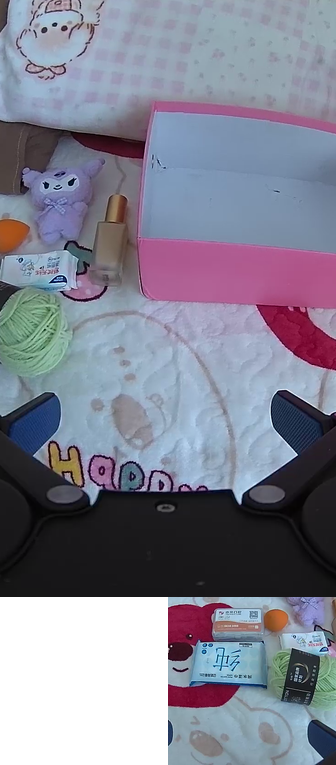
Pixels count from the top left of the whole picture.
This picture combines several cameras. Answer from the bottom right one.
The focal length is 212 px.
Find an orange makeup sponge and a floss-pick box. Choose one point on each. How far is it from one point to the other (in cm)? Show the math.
Orange makeup sponge: at (275, 619), depth ≈ 35.6 cm
Floss-pick box: at (238, 624), depth ≈ 35.5 cm
Offset across the image ≈ 6.6 cm
Depth offset = 35.6 - 35.5 = 0.1 cm
Total distance = √(offset across the image² + depth offset²) = √(6.6² + 0.1²) = 6.6 cm
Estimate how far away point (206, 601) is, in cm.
40.8
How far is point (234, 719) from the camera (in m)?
0.318
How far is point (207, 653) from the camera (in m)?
0.344
